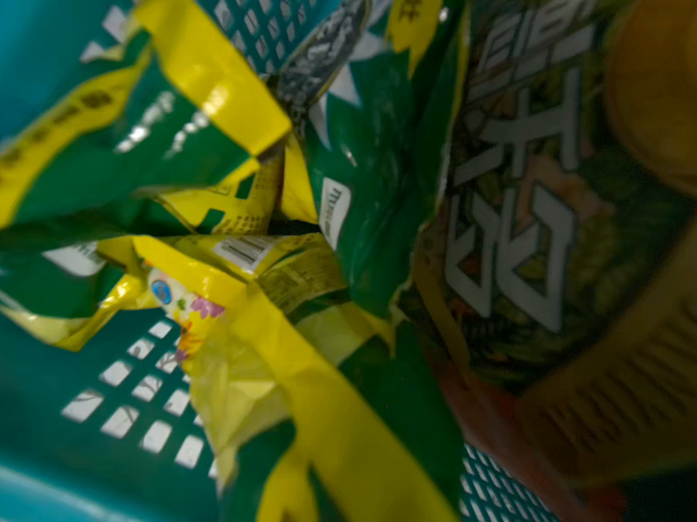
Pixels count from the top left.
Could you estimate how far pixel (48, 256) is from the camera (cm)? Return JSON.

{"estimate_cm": 8.1}

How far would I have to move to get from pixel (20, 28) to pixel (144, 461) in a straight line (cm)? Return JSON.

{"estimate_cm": 10.3}

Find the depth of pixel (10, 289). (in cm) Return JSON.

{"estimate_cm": 7.7}

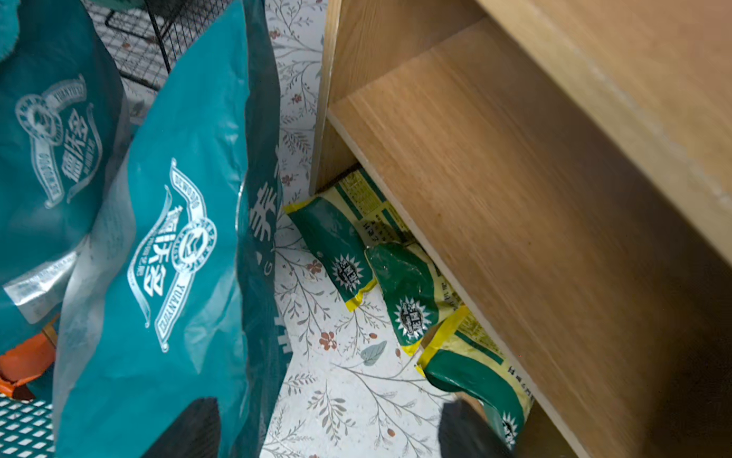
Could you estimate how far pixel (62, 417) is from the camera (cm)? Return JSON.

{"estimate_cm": 14.8}

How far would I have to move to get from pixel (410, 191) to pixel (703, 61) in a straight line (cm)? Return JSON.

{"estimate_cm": 15.9}

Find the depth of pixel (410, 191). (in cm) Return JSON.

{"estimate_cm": 25.8}

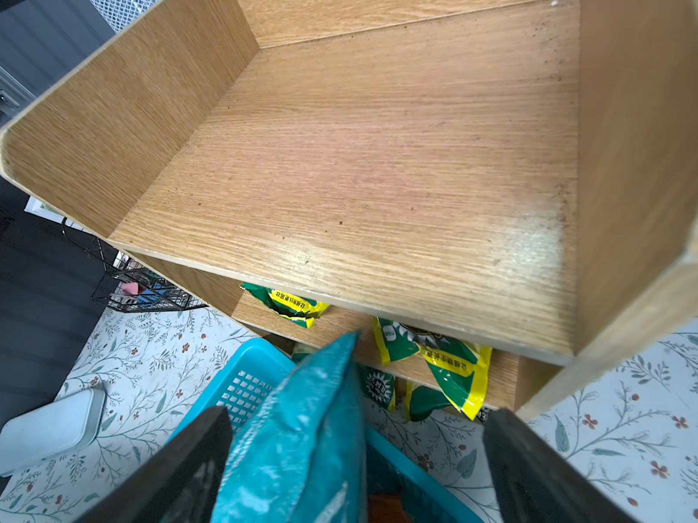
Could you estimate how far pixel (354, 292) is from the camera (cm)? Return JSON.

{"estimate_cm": 14.1}

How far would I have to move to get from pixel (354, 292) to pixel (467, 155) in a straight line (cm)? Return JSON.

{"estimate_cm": 9.4}

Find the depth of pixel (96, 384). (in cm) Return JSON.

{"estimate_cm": 59.7}

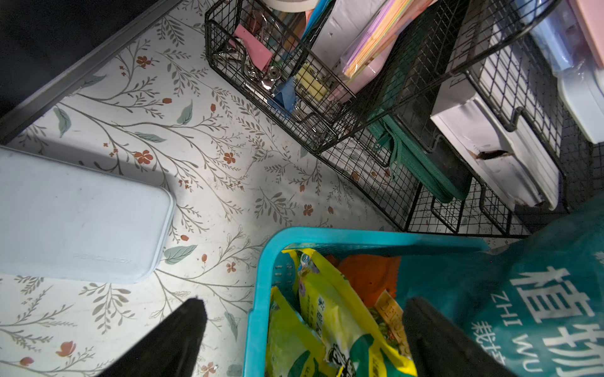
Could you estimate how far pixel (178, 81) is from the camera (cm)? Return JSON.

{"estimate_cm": 25.9}

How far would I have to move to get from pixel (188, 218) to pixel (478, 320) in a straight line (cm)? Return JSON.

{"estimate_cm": 28.3}

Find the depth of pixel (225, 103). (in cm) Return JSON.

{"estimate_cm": 28.0}

